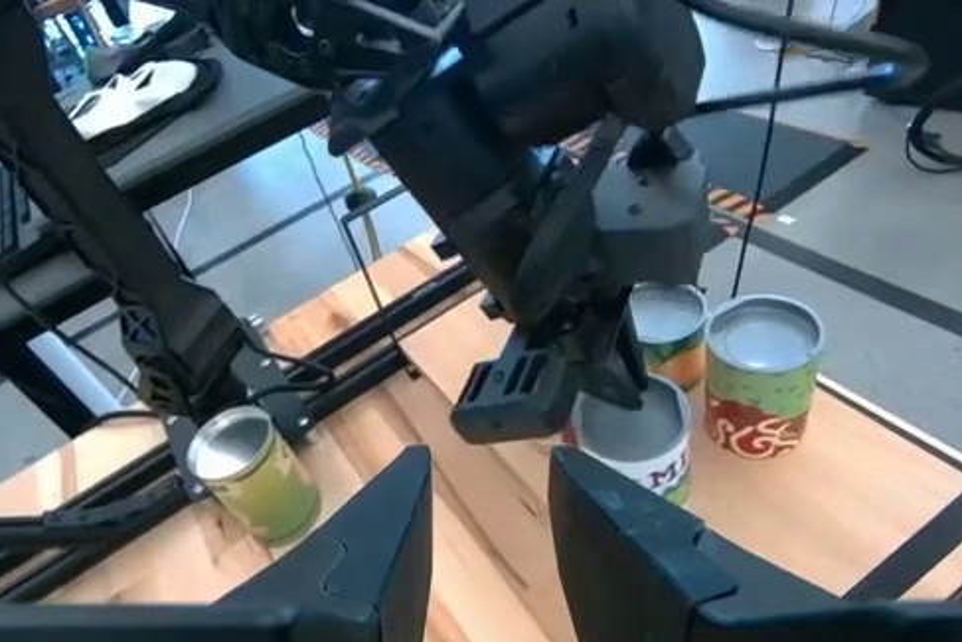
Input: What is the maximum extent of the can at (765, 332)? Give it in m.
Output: 0.10 metres
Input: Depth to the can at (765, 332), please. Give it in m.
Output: 0.38 metres
